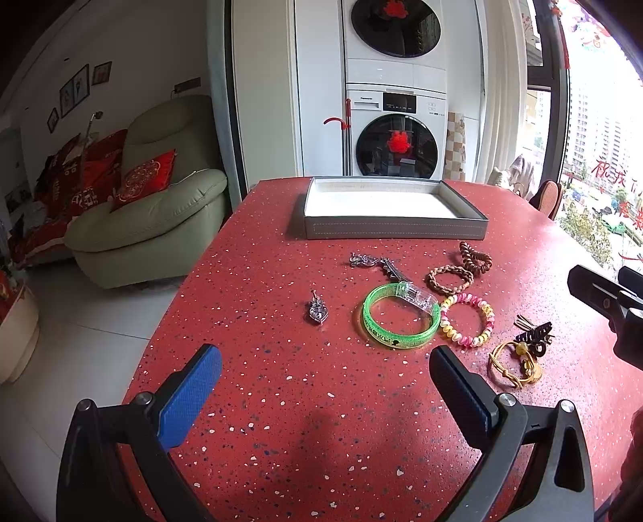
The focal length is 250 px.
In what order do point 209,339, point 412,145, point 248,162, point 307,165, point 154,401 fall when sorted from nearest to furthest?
1. point 154,401
2. point 209,339
3. point 248,162
4. point 412,145
5. point 307,165

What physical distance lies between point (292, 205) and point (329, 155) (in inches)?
41.25

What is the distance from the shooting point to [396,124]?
3.847 feet

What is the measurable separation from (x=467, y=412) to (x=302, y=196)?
505 millimetres

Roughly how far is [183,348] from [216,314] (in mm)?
54

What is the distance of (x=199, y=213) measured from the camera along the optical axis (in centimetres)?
90.9

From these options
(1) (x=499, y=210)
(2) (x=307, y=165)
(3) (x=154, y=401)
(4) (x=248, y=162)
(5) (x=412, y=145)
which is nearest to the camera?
(3) (x=154, y=401)

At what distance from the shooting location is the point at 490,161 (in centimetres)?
108.8

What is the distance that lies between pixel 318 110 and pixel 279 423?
1449 mm

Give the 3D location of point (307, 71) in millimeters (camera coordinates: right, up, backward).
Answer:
(-91, 1118, -1024)

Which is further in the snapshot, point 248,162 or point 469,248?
point 248,162

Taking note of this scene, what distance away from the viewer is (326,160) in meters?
1.366

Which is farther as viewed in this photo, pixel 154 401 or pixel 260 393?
pixel 260 393

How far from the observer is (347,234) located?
0.349 meters

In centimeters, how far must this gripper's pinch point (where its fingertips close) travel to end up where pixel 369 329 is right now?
9.7

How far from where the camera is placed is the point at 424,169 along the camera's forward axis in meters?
1.326

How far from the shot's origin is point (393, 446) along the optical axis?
0.446 ft

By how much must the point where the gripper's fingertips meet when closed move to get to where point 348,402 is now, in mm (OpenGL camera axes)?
(18, -60, -37)

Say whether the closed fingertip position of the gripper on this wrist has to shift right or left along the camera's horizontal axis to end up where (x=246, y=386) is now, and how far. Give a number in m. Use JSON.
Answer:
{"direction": "left", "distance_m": 0.063}

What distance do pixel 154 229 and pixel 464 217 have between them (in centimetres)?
110.2

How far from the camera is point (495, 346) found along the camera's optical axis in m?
0.191

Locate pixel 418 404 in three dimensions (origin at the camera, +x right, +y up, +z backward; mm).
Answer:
(71, -99, -160)

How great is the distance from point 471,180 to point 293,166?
1.256 metres

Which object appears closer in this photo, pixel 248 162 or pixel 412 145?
pixel 248 162

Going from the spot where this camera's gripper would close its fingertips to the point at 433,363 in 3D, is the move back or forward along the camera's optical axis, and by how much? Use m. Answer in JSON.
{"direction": "back", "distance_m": 0.026}

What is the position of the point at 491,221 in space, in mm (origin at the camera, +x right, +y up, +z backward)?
(335, 108, -408)

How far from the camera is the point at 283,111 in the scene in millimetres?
923
